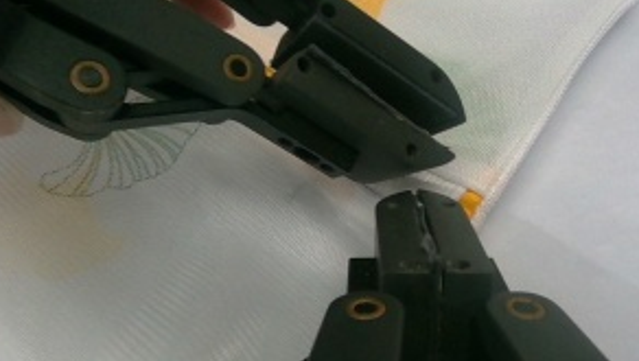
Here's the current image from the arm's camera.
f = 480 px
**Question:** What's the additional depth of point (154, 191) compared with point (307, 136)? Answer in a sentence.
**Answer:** The range offset of point (154, 191) beyond point (307, 136) is 1.9 in.

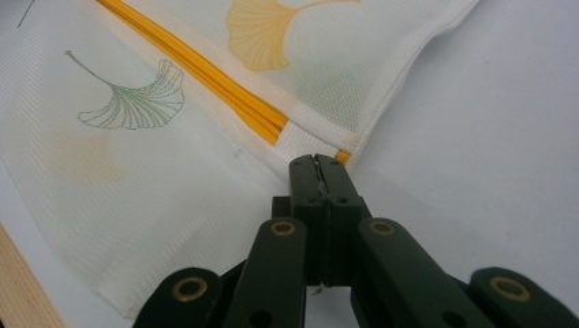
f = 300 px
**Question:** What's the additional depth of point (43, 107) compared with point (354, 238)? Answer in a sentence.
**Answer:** The range offset of point (43, 107) beyond point (354, 238) is 3.2 in.

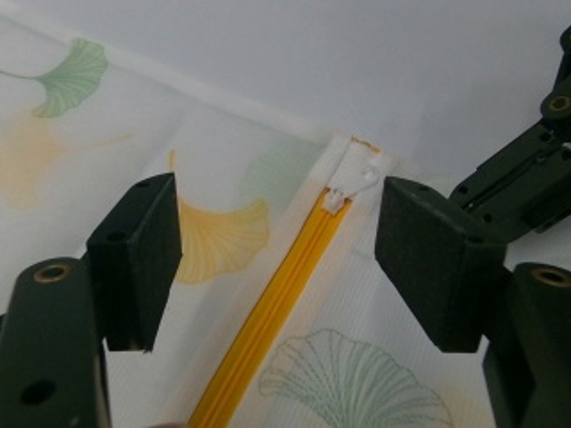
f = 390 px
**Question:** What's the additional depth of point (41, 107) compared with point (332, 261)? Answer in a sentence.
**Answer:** The range offset of point (41, 107) beyond point (332, 261) is 1.1 in.

